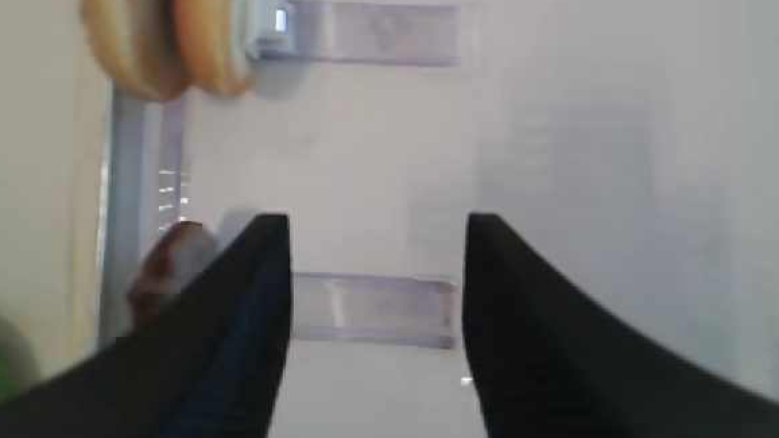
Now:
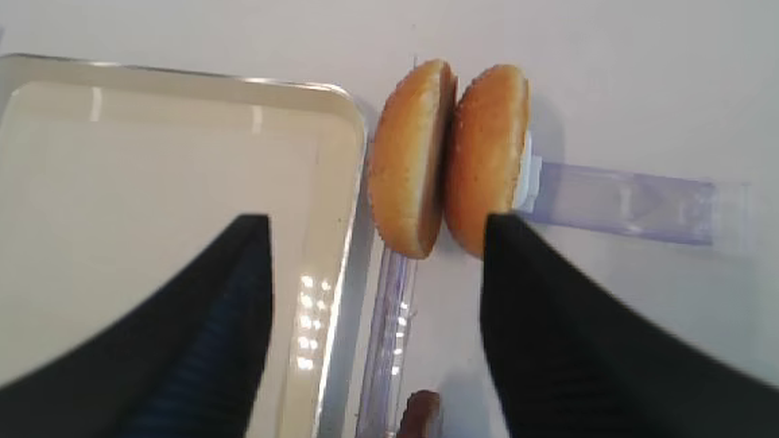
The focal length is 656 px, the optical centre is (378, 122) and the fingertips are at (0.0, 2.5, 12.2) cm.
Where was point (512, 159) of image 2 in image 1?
out of view
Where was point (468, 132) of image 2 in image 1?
out of view
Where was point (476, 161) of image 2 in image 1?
out of view
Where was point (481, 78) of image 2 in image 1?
out of view
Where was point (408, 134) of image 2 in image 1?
out of view
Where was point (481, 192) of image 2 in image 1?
[196, 26]
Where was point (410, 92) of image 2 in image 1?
out of view
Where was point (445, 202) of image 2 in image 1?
[176, 44]
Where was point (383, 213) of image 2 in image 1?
[103, 57]
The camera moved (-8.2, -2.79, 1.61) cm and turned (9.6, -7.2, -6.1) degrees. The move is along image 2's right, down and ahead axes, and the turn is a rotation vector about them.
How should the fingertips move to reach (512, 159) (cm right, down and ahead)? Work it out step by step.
In image 1: out of view, so can't triangulate
Estimated depth ≈ 26.9 cm
Right of the camera = (x - centre x) * depth / focal length = (512 - 378) * 26.9 / 656 = 5.5 cm
Down from the camera = (y - centre y) * depth / focal length = (159 - 122) * 26.9 / 656 = 1.5 cm
From the fingertips = (right, down, depth) - fingertips = (5.5, 1.5, 26.9) - (0.0, 2.5, 12.2) = (5.5, -1.0, 14.7) cm
Between the fingers? no
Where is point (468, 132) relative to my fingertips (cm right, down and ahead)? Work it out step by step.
In image 1: out of view, so can't triangulate
Estimated depth ≈ 28.2 cm
Right of the camera = (x - centre x) * depth / focal length = (468 - 378) * 28.2 / 656 = 3.9 cm
Down from the camera = (y - centre y) * depth / focal length = (132 - 122) * 28.2 / 656 = 0.4 cm
From the fingertips = (right, down, depth) - fingertips = (3.9, 0.4, 28.2) - (0.0, 2.5, 12.2) = (3.9, -2.1, 16.0) cm
Between the fingers? no
